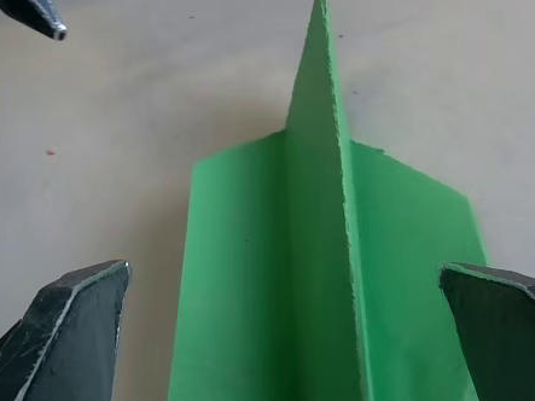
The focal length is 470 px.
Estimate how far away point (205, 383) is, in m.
0.119
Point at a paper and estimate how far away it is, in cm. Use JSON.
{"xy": [285, 379], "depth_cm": 12.5}
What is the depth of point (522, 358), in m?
0.074
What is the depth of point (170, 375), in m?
0.118
